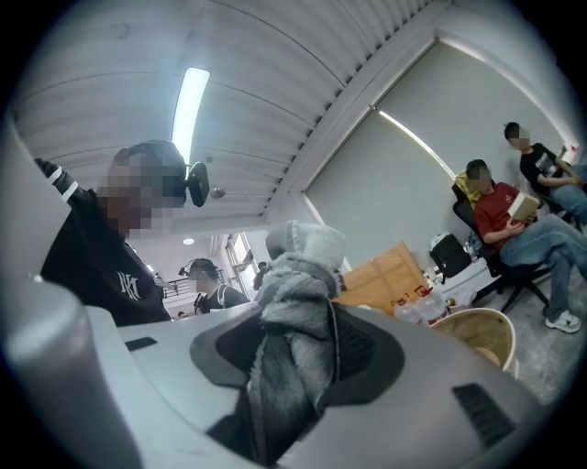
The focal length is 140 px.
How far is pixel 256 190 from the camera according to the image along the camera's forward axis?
2.17m

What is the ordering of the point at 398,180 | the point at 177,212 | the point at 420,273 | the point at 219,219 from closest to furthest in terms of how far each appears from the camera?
the point at 420,273, the point at 398,180, the point at 177,212, the point at 219,219

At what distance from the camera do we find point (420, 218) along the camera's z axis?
1.19 metres

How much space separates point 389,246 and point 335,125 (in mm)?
1660

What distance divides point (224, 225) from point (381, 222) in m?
2.30

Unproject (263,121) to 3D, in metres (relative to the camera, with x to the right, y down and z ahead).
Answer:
(-0.361, -1.291, 1.295)

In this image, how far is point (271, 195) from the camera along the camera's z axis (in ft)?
8.10

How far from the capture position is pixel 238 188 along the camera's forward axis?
1949 mm

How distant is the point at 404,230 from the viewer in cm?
131.8

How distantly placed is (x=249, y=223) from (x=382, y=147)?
2.36m

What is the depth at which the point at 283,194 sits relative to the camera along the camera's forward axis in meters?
2.27

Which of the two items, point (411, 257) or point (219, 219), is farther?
point (219, 219)

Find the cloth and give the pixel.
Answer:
[303,252]

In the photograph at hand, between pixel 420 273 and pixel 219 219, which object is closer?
pixel 420 273

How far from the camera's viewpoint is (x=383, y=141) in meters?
1.33

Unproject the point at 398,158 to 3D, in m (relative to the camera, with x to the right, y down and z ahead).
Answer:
(1.182, -0.885, 1.256)

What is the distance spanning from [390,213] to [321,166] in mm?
1171

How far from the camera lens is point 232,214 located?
7.723 ft
